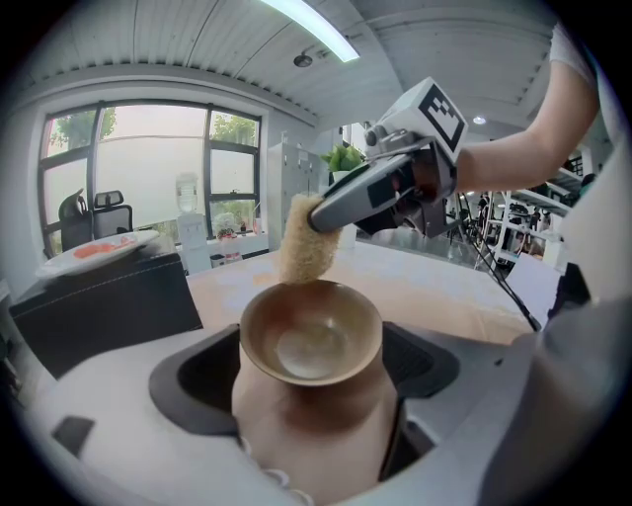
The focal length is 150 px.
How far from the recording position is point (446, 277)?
283mm

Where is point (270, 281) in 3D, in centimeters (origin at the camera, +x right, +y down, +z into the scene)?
(-7.8, 5.2, 26.1)

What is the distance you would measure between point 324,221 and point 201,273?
0.937ft

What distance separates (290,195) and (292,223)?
2.336m

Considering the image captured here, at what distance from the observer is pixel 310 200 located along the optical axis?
0.130 metres

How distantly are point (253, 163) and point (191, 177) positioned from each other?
4.288ft

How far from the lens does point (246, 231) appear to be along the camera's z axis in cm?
250.2

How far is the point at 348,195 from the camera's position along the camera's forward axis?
11.3cm

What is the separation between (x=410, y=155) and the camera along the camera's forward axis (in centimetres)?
10.3

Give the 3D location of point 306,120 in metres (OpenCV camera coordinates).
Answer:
(-0.137, -2.746, 2.478)

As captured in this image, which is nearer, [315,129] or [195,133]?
[195,133]

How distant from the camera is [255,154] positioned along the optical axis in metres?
2.307

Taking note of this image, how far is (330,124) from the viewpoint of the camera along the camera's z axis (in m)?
2.587

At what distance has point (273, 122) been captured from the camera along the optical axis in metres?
2.106

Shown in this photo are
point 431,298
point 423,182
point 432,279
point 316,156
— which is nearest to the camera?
point 423,182

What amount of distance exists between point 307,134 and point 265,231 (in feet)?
7.513

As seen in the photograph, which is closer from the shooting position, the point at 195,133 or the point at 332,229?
the point at 332,229

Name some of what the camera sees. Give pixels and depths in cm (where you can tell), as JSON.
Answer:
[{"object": "small brown bowl", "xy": [310, 340]}, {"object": "scrubber", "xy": [306, 245], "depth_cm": 13.9}]
